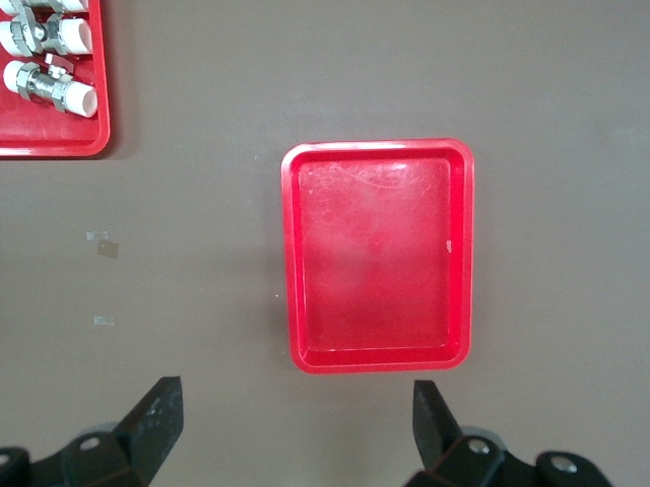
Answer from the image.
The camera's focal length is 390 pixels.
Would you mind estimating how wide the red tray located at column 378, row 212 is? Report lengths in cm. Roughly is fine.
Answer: 26 cm.
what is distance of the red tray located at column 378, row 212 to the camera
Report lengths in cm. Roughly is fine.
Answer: 58 cm.
